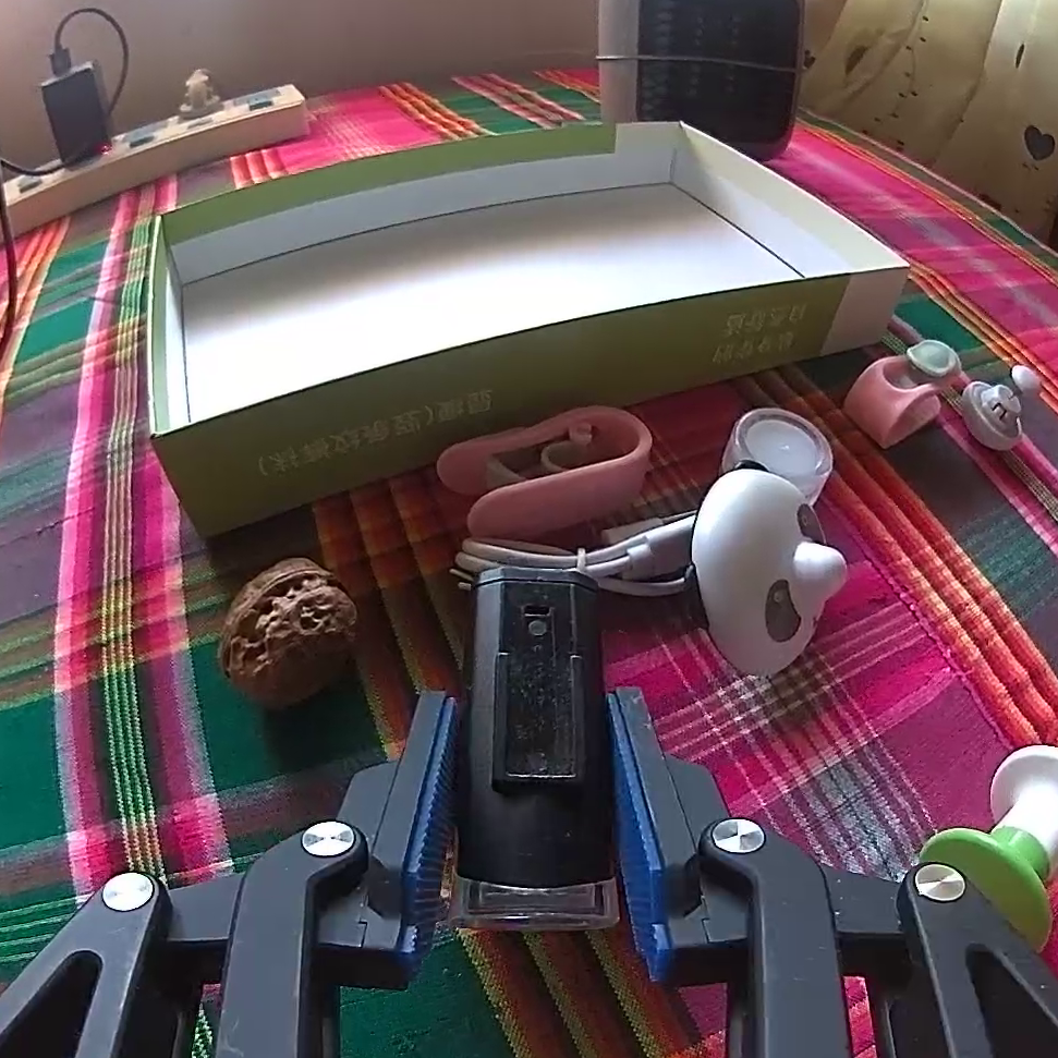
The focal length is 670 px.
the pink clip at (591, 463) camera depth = 6 inches
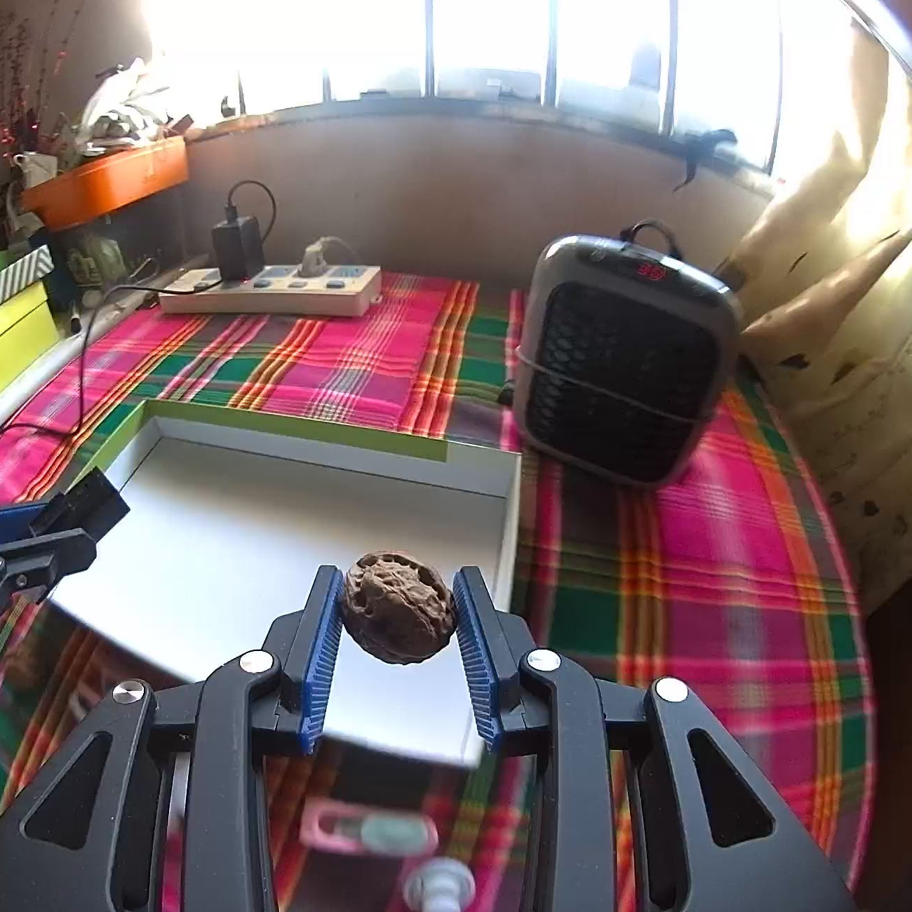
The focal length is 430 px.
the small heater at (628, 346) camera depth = 7 inches
